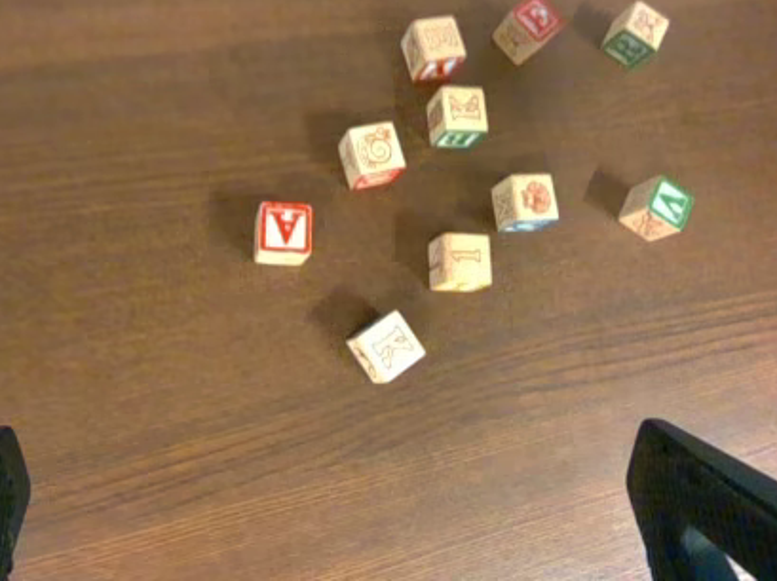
Which arrow key, right or left, moves a cursor on this image from the red-faced cube at 285,219 toward the Q-topped wooden cube at 434,48?
1. left
2. right
2. right
If a tool sweeps the Q-topped wooden cube at 434,48 leftward in the camera image, does the Q-topped wooden cube at 434,48 get closer to the red-faced cube at 285,219?
1. yes
2. no
1. yes
